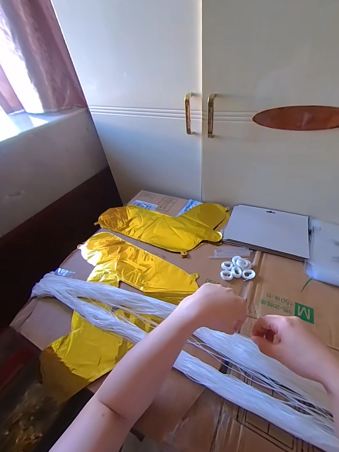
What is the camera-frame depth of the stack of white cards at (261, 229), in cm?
55.7
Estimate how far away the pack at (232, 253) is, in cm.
51.5
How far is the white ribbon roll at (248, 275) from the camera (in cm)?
46.4
